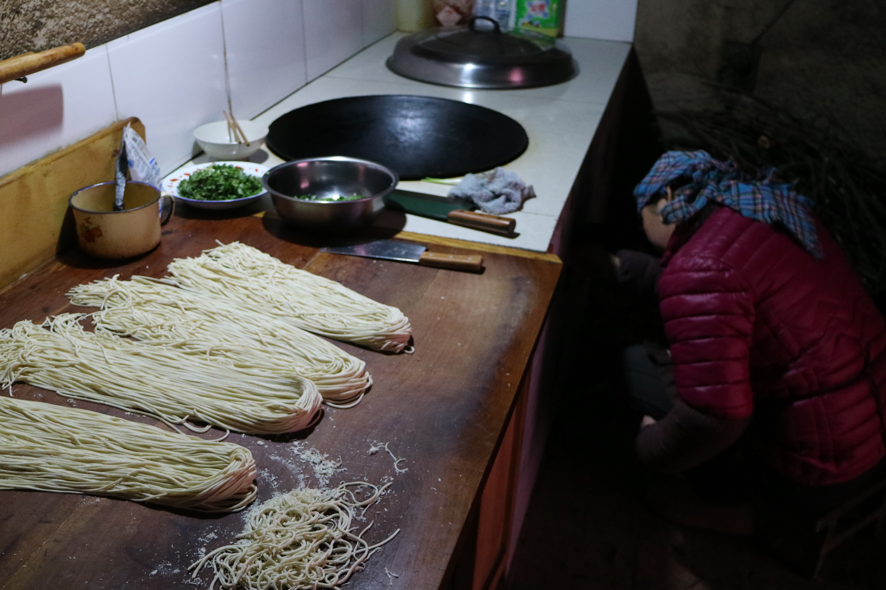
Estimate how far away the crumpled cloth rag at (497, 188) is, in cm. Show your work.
Edges: (448, 196), (535, 194)
True size ≈ 20.8 cm
Apparent size = sqrt((535 - 448)^2 + (196 - 194)^2) = 87 px
Focal length ≈ 730 px
Depth = focal length * true size / apparent size = 730 * 20.8 / 87 = 174.5 cm
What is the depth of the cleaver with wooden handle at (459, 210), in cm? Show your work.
Edges: (389, 195), (515, 225)
True size ≈ 30.4 cm
Apparent size = sqrt((515 - 389)^2 + (225 - 195)^2) = 130 px
Depth = focal length * true size / apparent size = 730 * 30.4 / 130 = 170.7 cm
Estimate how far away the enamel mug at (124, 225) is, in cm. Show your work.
Edges: (70, 206), (175, 206)
True size ≈ 20.9 cm
Apparent size = 175 - 70 = 105 px
Depth = focal length * true size / apparent size = 730 * 20.9 / 105 = 145.3 cm
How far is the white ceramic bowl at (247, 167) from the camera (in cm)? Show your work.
Edges: (161, 188), (265, 188)
True size ≈ 25.0 cm
Apparent size = 265 - 161 = 104 px
Depth = focal length * true size / apparent size = 730 * 25.0 / 104 = 175.5 cm
